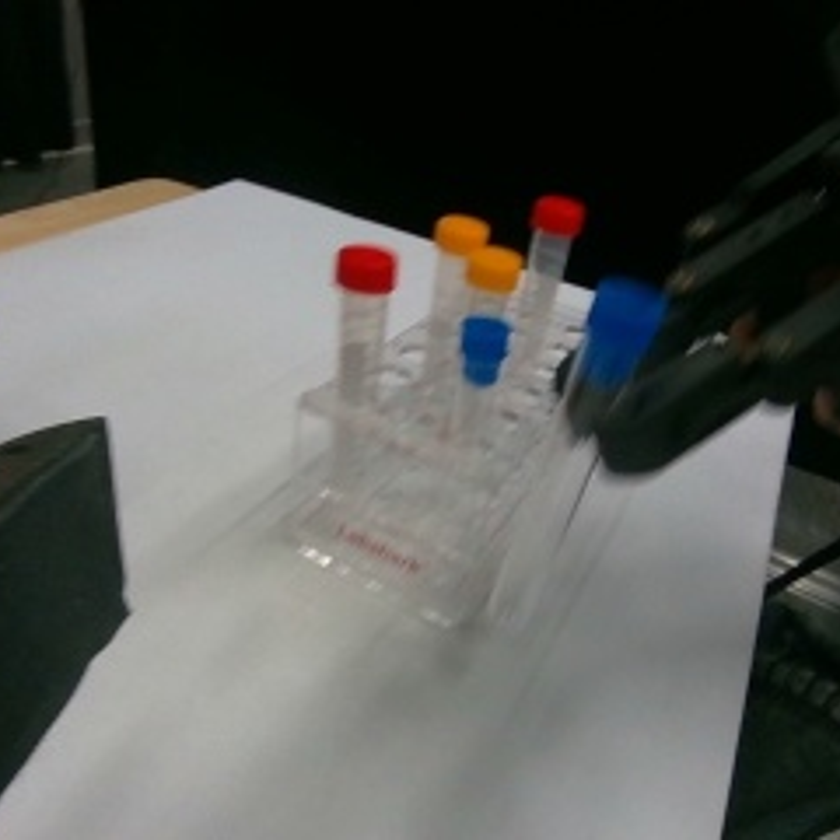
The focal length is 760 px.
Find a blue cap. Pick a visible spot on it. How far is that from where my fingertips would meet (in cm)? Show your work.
Where the fingertips would meet: pixel (480, 471), depth ~ 11.4 cm
Blue cap: pixel (631, 306), depth ~ 17.0 cm
Forward = object depth - fingertip depth = 17.0 - 11.4 = 5.6 cm
Right of the fingertips ~ 3.9 cm
Down from the fingertips ~ -3.3 cm
Distance = sqrt(forward**2 + right**2 + down**2) = sqrt(5.6**2 + 3.9**2 + (-3.3)**2) = 7.6 cm
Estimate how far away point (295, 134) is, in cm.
122.2
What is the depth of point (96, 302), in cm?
46.5
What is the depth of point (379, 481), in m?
0.28
